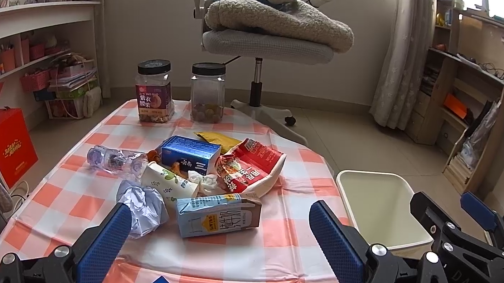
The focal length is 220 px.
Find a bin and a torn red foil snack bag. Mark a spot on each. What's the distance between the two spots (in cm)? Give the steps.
Bin: pixel (377, 199), depth ≈ 45.4 cm
Torn red foil snack bag: pixel (252, 165), depth ≈ 40.2 cm
Gap across the image ≈ 36.5 cm
Depth gap = 45.4 - 40.2 = 5.2 cm
Straight-line distance = sqrt(gap across the image^2 + depth gap^2) = sqrt(36.5^2 + 5.2^2) = 36.9 cm
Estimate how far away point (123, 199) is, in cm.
26.2
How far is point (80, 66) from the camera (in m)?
1.118
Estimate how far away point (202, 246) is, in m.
0.292
